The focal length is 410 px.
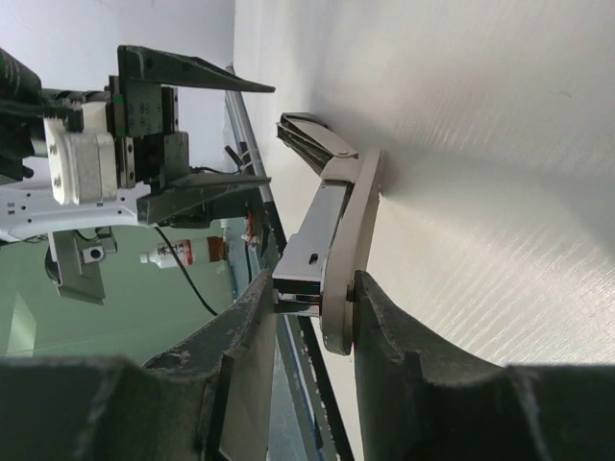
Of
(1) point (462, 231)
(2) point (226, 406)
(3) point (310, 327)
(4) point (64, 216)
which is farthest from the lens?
(4) point (64, 216)

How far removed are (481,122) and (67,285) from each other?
3.131ft

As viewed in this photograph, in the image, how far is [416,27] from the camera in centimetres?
20.3

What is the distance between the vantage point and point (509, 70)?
0.493ft

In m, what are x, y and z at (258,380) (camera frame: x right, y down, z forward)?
(-0.009, 0.029, 0.080)

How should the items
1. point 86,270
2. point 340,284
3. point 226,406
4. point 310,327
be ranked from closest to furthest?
1. point 226,406
2. point 340,284
3. point 310,327
4. point 86,270

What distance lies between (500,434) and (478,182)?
0.508 feet

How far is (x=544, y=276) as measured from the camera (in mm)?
145

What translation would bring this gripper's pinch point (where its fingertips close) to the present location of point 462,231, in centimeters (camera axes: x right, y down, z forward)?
(6.8, -1.7, 3.7)

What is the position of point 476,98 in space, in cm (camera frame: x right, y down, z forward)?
(7.0, -5.5, 16.9)

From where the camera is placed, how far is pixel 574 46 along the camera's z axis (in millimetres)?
125

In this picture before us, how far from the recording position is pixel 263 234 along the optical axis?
587 mm

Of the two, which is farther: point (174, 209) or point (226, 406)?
point (174, 209)

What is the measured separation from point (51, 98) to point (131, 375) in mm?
344

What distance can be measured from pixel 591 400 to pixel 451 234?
0.169 m

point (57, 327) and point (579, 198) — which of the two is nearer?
point (579, 198)

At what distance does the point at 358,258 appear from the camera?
5.37 inches

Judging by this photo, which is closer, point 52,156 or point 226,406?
point 226,406

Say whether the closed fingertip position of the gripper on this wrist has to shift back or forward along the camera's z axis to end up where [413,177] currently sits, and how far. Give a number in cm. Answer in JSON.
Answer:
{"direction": "forward", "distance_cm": 7.1}

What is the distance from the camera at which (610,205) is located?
0.119 meters

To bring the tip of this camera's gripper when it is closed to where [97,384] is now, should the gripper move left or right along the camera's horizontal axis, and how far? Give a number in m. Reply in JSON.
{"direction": "left", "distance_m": 0.020}

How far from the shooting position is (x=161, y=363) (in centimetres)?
7.1

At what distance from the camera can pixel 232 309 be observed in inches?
4.09

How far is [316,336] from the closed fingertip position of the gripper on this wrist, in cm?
28.8

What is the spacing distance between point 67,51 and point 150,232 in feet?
1.681

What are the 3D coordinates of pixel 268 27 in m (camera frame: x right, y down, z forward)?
(-0.045, -0.234, 0.476)

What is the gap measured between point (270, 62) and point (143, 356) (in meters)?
1.749
